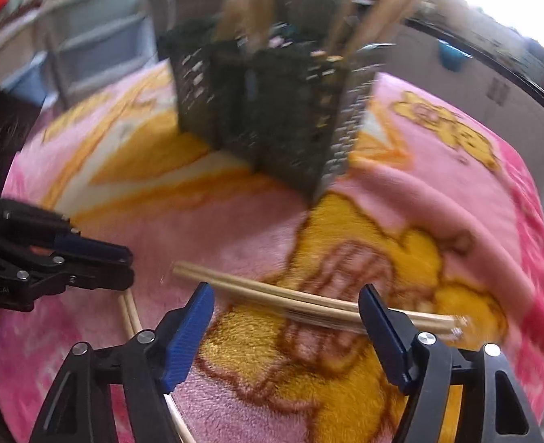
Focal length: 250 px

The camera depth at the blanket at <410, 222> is 18.3 cm.
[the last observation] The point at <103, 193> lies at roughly 19.1 cm from the camera.
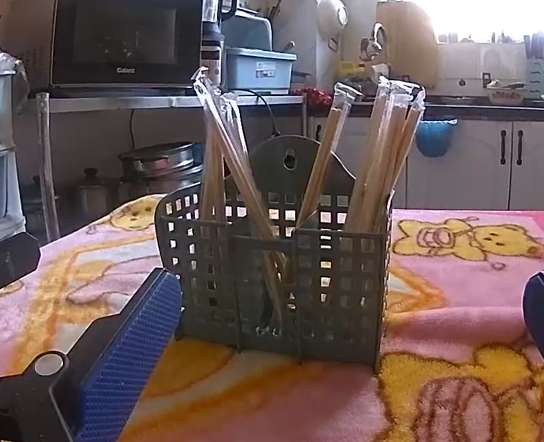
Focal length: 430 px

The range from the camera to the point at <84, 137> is 128.7 cm.
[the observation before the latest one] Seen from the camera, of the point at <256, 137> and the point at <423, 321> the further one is the point at <256, 137>.
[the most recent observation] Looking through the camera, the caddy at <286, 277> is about 30.3 cm away.
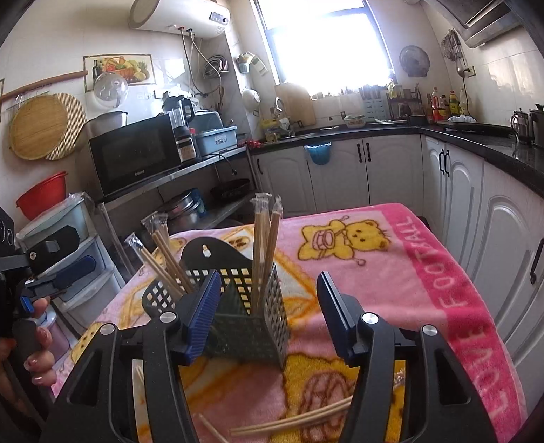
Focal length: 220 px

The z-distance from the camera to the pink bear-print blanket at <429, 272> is 29.5 cm.
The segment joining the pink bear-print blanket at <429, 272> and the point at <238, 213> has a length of 152.8 cm.
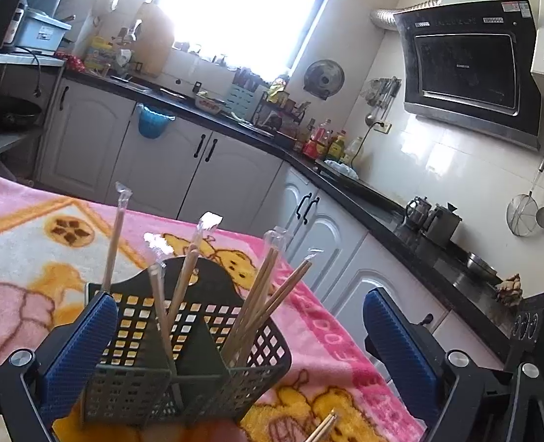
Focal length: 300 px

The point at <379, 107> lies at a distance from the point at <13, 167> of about 221.5 cm.
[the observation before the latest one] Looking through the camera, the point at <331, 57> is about 154.1 cm away.
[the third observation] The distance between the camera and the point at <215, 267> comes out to 26.9 cm.
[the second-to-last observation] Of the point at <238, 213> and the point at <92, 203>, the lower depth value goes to the point at <92, 203>.
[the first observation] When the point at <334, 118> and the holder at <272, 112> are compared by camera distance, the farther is the holder at <272, 112>.
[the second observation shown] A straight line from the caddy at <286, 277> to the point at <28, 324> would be 26.3 cm long.
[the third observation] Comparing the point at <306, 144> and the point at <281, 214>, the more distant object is the point at <306, 144>.
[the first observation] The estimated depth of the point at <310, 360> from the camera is 12.1 cm.
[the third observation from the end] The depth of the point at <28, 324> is 35.7 cm.
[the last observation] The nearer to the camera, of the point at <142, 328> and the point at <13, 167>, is the point at <142, 328>.
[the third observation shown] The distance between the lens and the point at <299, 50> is 162.8 cm.
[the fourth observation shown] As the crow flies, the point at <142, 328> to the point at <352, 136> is 206.4 cm.
